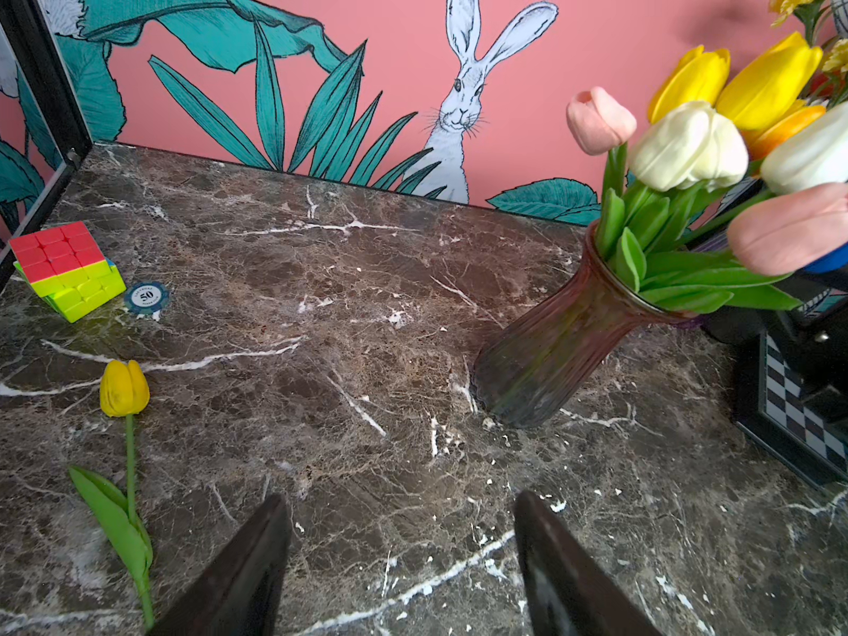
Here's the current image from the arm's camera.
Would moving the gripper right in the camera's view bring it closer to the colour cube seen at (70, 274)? no
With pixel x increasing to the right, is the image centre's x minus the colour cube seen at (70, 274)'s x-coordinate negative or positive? positive
